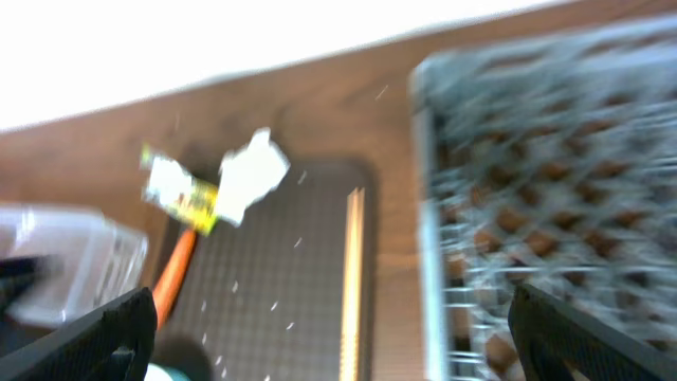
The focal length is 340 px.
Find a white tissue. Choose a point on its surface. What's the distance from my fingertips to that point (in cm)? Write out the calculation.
Where the fingertips would meet: at (334, 314), depth ≈ 9.5 cm
White tissue: at (255, 167), depth ≈ 47.0 cm
Forward = object depth - fingertip depth = 47.0 - 9.5 = 37.5 cm
Right of the fingertips ≈ -10.9 cm
Down from the fingertips ≈ -6.3 cm
Straight-line distance = sqrt(forward^2 + right^2 + down^2) = sqrt(37.5^2 + (-10.9)^2 + (-6.3)^2) = 39.6 cm
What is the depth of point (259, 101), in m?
0.552
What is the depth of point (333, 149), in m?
0.480
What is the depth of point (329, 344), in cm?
38.2
